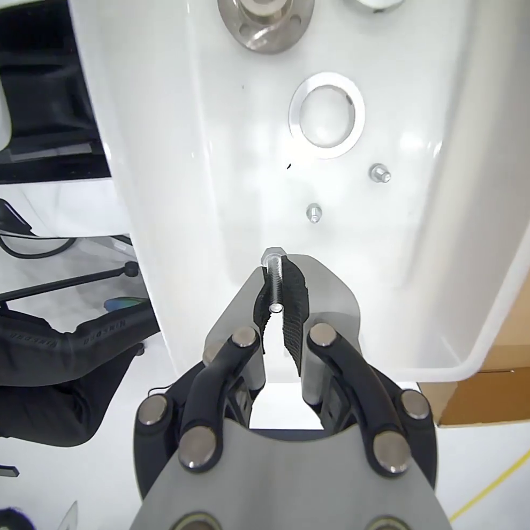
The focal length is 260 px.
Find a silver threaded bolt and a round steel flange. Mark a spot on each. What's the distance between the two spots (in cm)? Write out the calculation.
Silver threaded bolt: pixel (274, 281), depth ≈ 12.5 cm
Round steel flange: pixel (265, 27), depth ≈ 13.8 cm
Difference across the image ≈ 14.4 cm
Depth difference = 13.8 - 12.5 = 1.3 cm
Total distance = √(difference across the image² + depth difference²) = √(14.4² + 1.3²) = 14.5 cm
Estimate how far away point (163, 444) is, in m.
0.062
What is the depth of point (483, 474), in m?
2.130
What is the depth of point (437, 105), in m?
0.166
